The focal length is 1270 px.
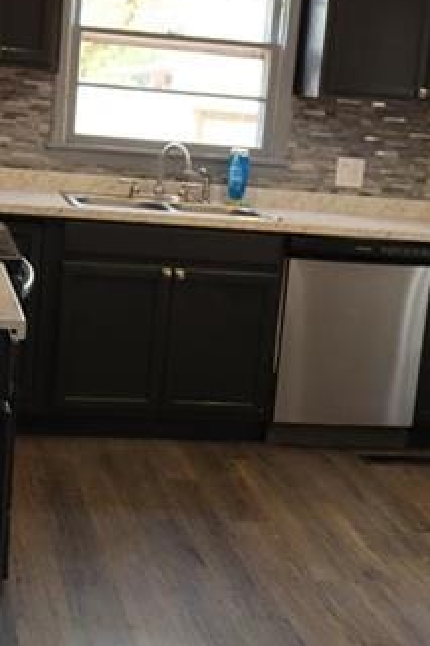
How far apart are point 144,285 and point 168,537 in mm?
1215

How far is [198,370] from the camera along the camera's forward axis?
486 centimetres

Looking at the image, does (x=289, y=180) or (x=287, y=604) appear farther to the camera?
(x=289, y=180)

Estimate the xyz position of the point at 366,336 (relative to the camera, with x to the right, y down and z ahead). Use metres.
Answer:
(0.59, 0.05, 4.98)

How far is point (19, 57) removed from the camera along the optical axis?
483cm

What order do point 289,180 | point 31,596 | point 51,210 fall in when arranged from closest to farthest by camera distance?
1. point 31,596
2. point 51,210
3. point 289,180

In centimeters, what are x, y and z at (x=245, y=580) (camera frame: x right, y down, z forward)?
(9, 73, 356)

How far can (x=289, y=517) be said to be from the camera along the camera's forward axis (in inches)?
163

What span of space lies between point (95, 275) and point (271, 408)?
0.87 metres

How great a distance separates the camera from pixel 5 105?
16.8 feet

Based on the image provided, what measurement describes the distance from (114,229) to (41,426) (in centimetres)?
81

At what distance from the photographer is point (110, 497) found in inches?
164

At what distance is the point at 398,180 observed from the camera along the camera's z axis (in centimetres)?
556

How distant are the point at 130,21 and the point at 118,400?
5.19 ft

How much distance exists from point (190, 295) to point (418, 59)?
136cm

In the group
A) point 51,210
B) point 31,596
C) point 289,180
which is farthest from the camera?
point 289,180

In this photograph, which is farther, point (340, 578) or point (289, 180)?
point (289, 180)

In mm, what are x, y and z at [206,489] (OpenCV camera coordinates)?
(-28, 574, 4367)

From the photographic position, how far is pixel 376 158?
18.1 ft

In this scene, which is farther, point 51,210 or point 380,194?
point 380,194

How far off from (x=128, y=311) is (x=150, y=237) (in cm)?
29

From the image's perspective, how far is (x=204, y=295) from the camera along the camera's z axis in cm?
481

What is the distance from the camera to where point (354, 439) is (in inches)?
201
